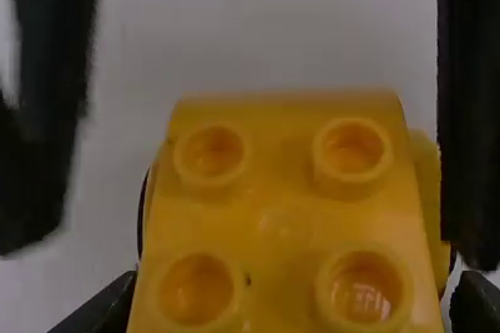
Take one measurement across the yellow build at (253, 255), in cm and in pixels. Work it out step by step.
Physical size: about 3.5 cm
Edge pixels: (142, 255), (432, 255)
Size in the image = 432 - 142 = 290 px
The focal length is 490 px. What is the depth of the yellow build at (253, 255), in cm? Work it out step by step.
Depth = focal length * physical size / size in the image = 490 * 3.5 / 290 = 5.9 cm
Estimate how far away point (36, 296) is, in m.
0.109
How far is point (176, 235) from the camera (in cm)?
6.1
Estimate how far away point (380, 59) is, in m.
0.151
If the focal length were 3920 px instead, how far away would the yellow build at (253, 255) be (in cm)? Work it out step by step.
Depth = focal length * physical size / size in the image = 3920 * 3.5 / 290 = 47.3 cm
